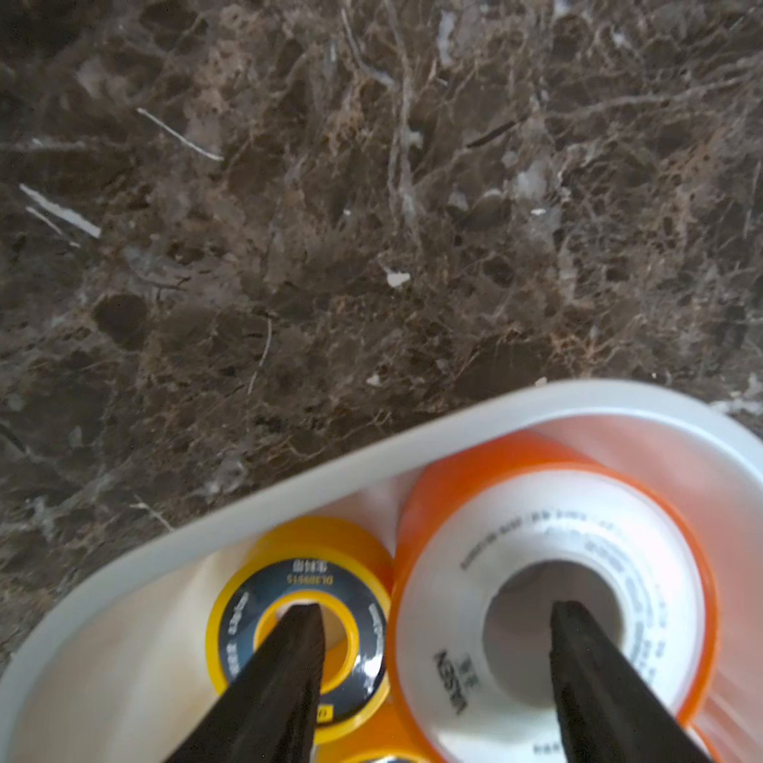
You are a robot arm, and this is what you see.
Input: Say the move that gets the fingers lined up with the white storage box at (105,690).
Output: Left 0.070 m, down 0.008 m.
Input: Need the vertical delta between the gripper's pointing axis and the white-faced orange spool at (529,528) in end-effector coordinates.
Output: Up 0.023 m.
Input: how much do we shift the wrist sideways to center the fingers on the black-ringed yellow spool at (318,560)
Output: Left 0.032 m.
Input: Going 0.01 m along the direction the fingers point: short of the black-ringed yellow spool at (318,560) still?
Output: Yes.
